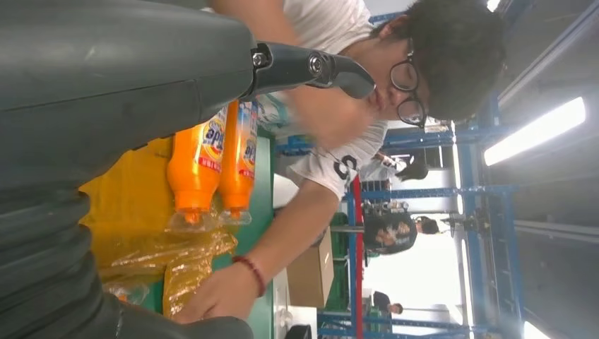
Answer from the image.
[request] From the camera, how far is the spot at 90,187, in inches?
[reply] Roughly 13.3 inches.
